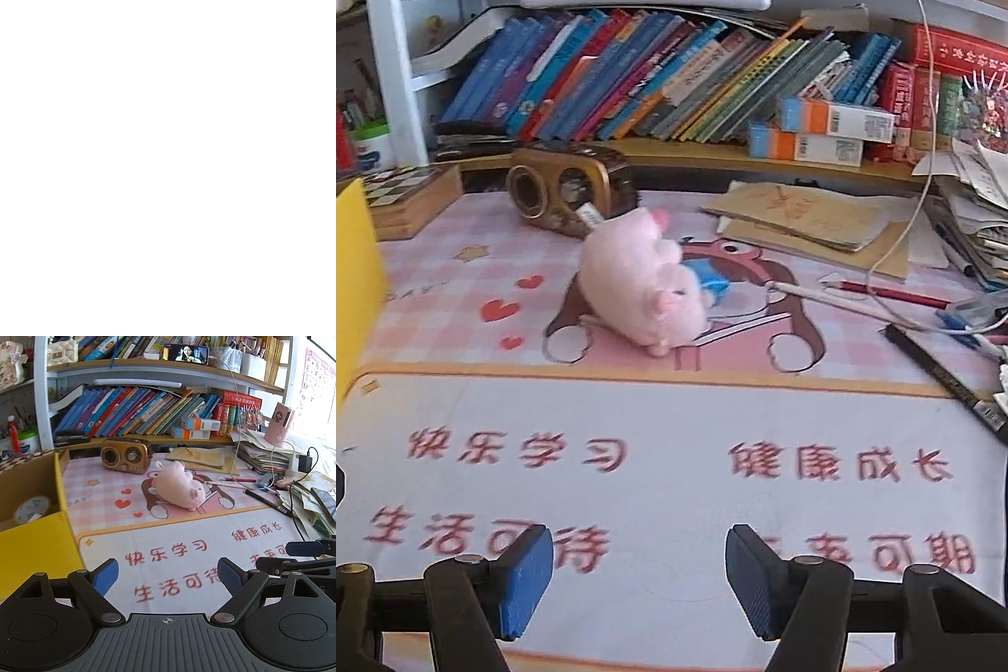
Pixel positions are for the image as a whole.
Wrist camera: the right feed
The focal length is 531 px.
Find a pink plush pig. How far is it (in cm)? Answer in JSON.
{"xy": [639, 280], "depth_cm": 34.5}
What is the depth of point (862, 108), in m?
0.535
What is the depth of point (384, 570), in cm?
24.9
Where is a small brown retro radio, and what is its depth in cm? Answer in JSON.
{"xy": [571, 184], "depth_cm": 46.6}
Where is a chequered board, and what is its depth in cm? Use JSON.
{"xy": [408, 191], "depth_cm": 55.1}
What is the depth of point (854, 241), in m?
0.482
